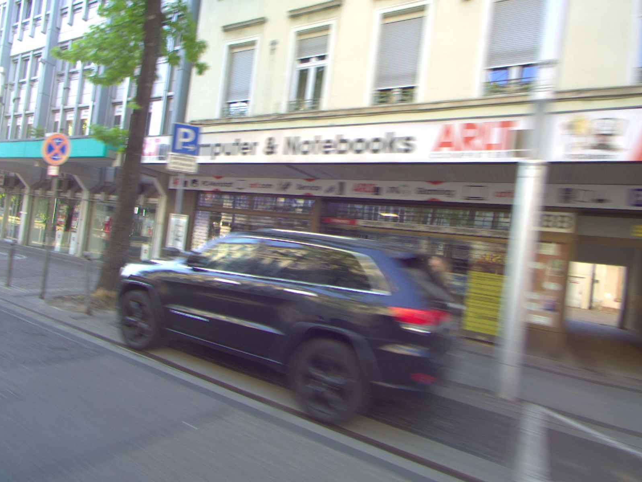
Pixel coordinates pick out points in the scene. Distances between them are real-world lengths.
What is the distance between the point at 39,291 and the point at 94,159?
5.37 meters

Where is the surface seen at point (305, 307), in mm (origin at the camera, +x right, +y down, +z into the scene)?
(-161, 633, 3900)

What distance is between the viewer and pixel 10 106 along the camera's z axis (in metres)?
20.6

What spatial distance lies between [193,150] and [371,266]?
5.60 metres

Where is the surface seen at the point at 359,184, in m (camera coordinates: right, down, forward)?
(0.92, -1.33, 9.73)

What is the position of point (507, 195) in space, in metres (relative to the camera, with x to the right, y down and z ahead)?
(3.77, -0.88, 8.14)

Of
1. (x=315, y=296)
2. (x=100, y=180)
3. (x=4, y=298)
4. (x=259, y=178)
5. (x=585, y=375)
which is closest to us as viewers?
(x=315, y=296)

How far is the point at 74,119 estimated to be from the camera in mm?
17238

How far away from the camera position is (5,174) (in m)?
19.9

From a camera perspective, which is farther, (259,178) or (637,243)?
(259,178)

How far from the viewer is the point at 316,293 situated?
12.8 ft

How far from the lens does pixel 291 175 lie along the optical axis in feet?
33.3

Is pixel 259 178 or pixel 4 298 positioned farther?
pixel 259 178

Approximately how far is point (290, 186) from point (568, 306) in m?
6.81

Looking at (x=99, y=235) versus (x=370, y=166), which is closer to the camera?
(x=370, y=166)

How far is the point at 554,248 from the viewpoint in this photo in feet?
25.4

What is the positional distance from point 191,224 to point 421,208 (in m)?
7.14

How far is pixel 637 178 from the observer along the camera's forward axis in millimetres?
6771

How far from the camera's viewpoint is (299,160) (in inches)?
335

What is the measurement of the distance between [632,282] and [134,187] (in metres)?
18.2

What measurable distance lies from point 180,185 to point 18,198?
11.5 meters

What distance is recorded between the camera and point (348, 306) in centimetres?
373

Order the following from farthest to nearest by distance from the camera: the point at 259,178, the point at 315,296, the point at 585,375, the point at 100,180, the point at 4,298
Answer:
the point at 100,180, the point at 259,178, the point at 4,298, the point at 585,375, the point at 315,296
